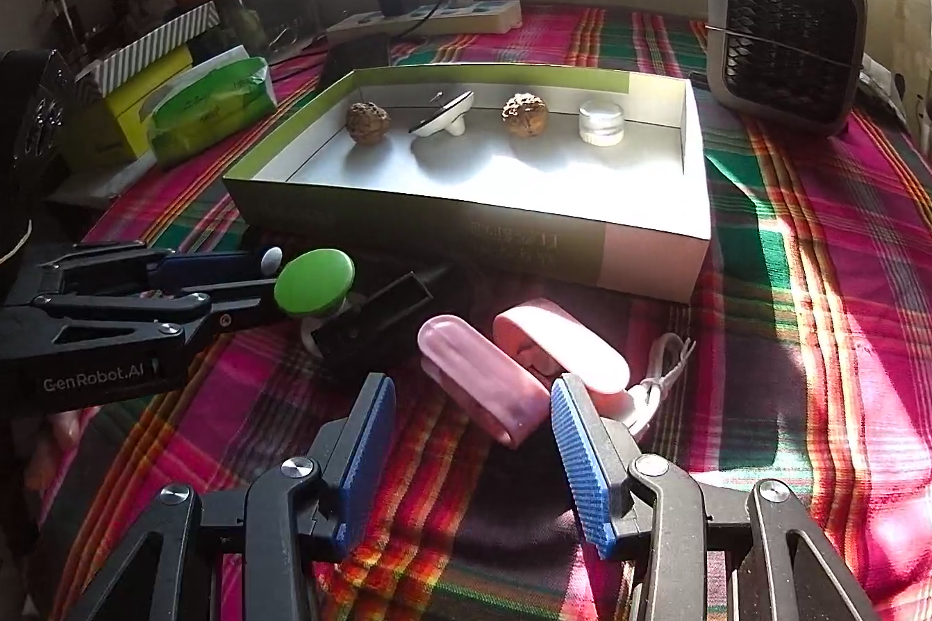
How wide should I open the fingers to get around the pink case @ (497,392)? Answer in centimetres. 2.0 cm
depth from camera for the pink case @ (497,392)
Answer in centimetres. 12.1 cm
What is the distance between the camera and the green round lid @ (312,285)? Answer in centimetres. 15.0 cm
